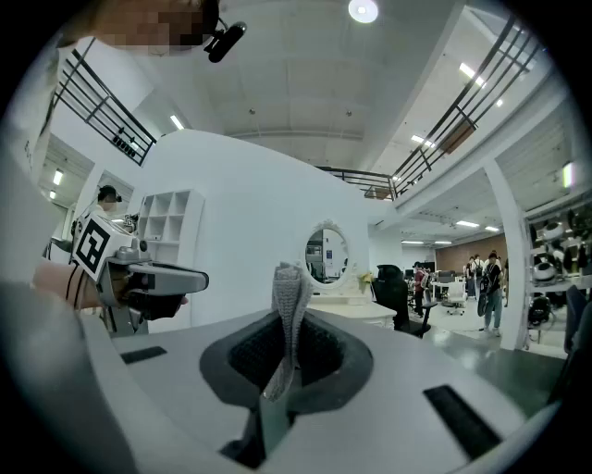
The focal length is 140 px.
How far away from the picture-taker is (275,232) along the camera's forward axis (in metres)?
1.47

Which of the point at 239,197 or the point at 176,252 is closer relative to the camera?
the point at 176,252

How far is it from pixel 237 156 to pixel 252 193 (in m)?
0.68

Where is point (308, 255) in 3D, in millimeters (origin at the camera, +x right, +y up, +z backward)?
(139, -173, -1431)

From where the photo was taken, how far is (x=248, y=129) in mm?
4238

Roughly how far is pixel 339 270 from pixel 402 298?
678 millimetres

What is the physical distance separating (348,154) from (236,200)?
5.53 metres

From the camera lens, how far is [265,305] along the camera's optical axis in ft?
4.33

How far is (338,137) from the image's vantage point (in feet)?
14.68

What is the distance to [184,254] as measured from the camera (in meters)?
1.26

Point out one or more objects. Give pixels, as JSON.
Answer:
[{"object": "oval mirror", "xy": [326, 252]}, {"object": "cloth", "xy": [289, 294]}]

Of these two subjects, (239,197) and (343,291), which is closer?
(343,291)

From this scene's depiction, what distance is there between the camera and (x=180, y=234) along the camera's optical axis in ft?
3.96

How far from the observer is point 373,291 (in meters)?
1.37

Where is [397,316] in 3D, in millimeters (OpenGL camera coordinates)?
(959, -722, -1042)

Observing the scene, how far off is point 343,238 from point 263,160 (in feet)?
4.61

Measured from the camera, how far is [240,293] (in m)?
1.34

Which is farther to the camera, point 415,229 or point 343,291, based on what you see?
point 415,229
